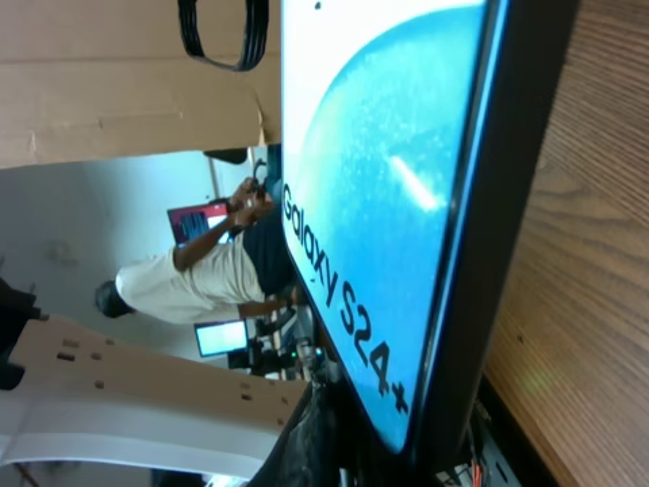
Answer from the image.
What depth does the camera see the surface at column 135, row 177 at? Roughly is fine. 3.8m
Tell me the distance between the camera and the surface at column 131, row 135. Roughly is fine. 0.7m
Tell which is farther away: the surface at column 606, row 333 or the surface at column 81, row 173. The surface at column 81, row 173
